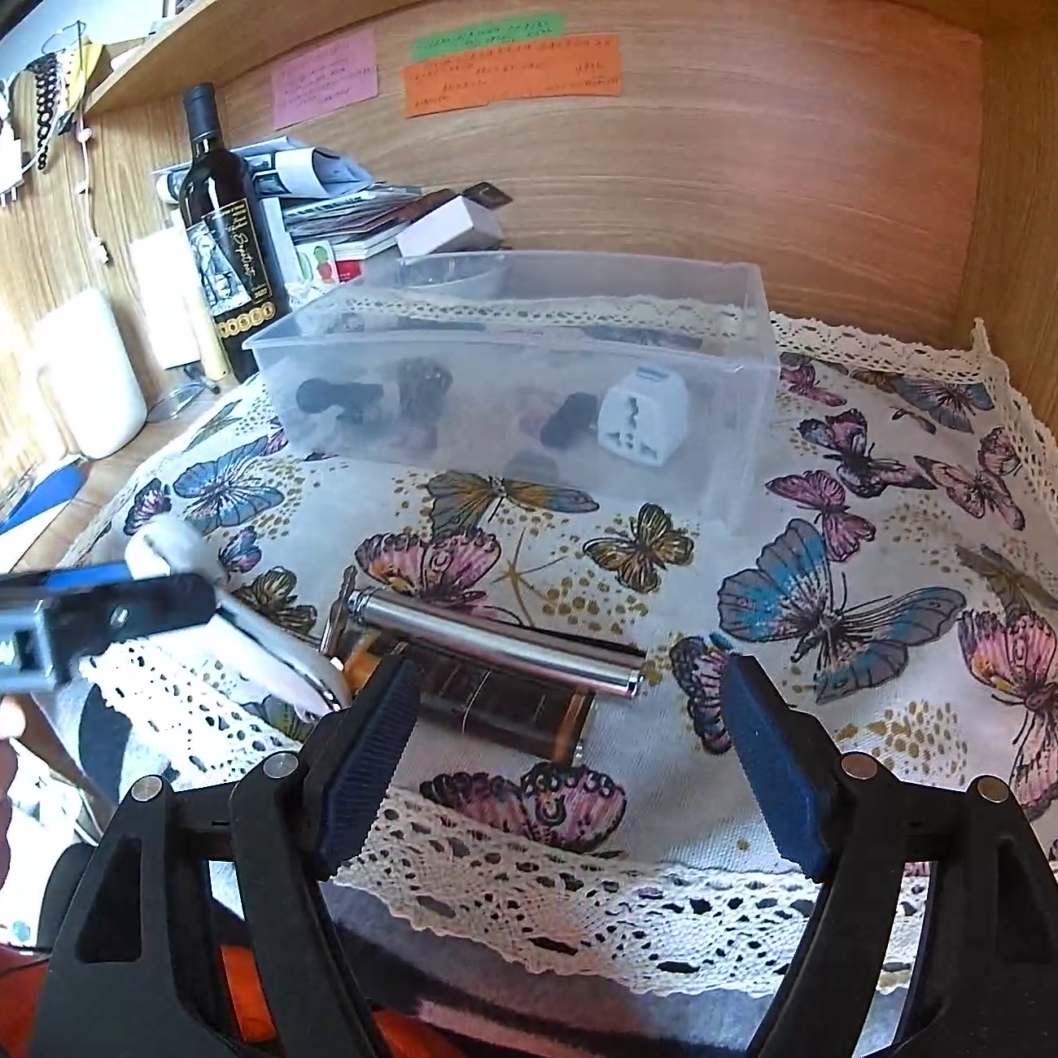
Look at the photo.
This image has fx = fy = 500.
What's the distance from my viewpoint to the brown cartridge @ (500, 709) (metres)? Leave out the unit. 0.136
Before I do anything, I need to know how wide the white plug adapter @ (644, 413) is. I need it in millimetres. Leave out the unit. 34
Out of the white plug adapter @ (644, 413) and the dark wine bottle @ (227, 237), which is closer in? white plug adapter
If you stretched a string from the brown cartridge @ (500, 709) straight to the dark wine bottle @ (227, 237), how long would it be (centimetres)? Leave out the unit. 40.3
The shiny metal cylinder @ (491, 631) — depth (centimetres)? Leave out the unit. 15.5
